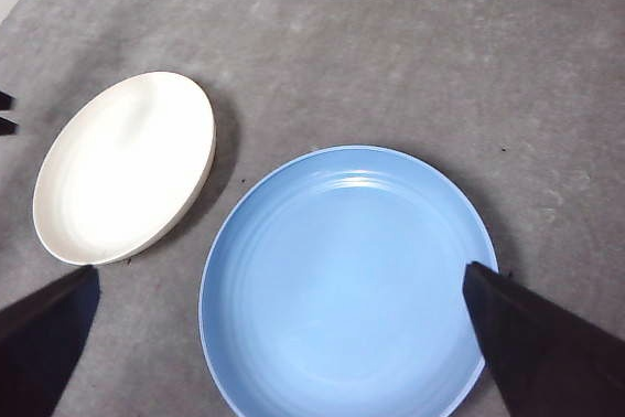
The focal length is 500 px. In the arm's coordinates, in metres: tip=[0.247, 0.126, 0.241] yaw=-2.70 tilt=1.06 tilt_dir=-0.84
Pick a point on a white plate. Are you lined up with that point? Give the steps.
White plate: pixel (126, 167)
Going straight down, the gripper lands at: (443, 407)
Offset right in the image ≈ -0.260 m
Offset up in the image ≈ 0.226 m
Image right, in the arm's axes = (cos(yaw), sin(yaw)) = (cos(-2.70), sin(-2.70)) = (-0.904, -0.427)
Image up, in the arm's axes = (-sin(yaw), cos(yaw)) = (0.427, -0.904)
Move = offset right * image right + offset up * image up = -0.260 * (-0.904, -0.427) + 0.226 * (0.427, -0.904) = (0.332, -0.093) m
Goal = tip + move = (0.247, 0.126) + (0.332, -0.093) = (0.579, 0.033) m
Distance to move = sqrt(0.332^2 + (-0.093)^2) = 0.345 m
Lined up (within 0.02 m)? 0.345 >= 0.02, so no
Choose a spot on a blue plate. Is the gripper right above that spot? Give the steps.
Blue plate: pixel (334, 321)
Going straight down, the gripper lands at: (443, 407)
Offset right in the image ≈ -0.063 m
Offset up in the image ≈ 0.057 m
Image right, in the arm's axes = (cos(yaw), sin(yaw)) = (cos(-2.70), sin(-2.70)) = (-0.904, -0.427)
Image up, in the arm's axes = (-sin(yaw), cos(yaw)) = (0.427, -0.904)
Move = offset right * image right + offset up * image up = -0.063 * (-0.904, -0.427) + 0.057 * (0.427, -0.904) = (0.081, -0.025) m
Goal = tip + move = (0.247, 0.126) + (0.081, -0.025) = (0.328, 0.101) m
Distance to move = sqrt(0.081^2 + (-0.025)^2) = 0.085 m
Lined up (within 0.02 m)? 0.085 >= 0.02, so no
